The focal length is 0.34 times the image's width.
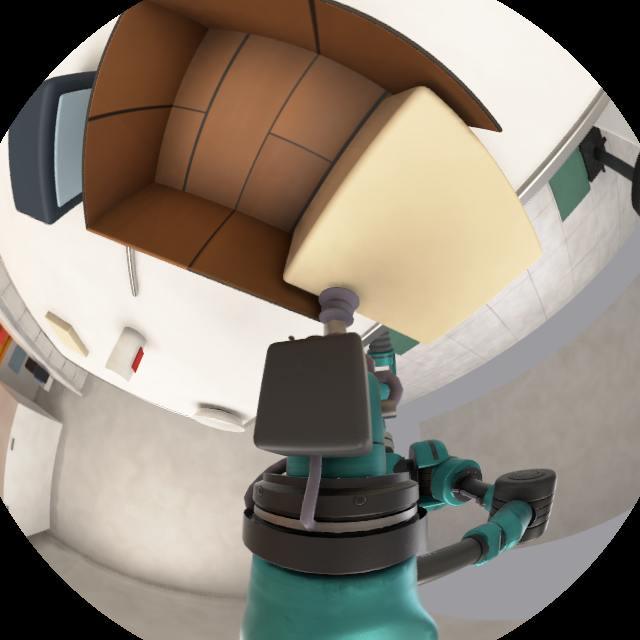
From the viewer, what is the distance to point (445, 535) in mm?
2162

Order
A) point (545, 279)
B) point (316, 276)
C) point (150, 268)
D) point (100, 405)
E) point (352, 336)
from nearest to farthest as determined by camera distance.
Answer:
1. point (352, 336)
2. point (316, 276)
3. point (150, 268)
4. point (545, 279)
5. point (100, 405)

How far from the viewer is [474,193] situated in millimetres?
74

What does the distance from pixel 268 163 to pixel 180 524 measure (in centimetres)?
309.1

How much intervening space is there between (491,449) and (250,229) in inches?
172.08

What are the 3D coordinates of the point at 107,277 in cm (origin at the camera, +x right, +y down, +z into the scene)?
(-30.0, -6.0, 20.4)

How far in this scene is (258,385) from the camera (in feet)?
1.40

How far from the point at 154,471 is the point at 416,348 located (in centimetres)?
312.1

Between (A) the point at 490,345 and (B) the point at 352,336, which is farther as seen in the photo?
(A) the point at 490,345

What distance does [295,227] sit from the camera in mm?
166

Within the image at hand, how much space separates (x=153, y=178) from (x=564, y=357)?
4.34 meters

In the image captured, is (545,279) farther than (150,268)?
Yes

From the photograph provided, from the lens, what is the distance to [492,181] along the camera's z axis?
6.6 centimetres

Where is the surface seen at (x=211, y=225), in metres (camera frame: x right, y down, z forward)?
(-0.074, -0.064, 0.128)

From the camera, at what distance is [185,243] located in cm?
10.8

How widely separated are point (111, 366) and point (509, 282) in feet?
1.64

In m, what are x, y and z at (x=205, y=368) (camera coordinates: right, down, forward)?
(-0.223, 0.095, 0.383)

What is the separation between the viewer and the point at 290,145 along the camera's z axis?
11.5cm

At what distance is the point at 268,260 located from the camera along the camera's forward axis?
0.14m

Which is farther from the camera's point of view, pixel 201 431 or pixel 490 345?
pixel 201 431

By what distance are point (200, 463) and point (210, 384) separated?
2.44 m

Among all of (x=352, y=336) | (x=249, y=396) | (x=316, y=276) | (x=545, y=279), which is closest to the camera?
(x=352, y=336)

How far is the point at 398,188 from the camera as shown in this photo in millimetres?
79
